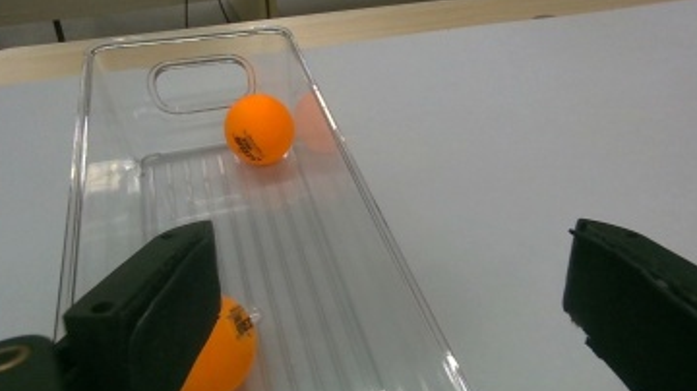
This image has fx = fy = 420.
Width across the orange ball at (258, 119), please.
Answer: approx. 0.037 m
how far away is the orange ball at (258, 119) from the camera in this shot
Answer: approx. 0.230 m
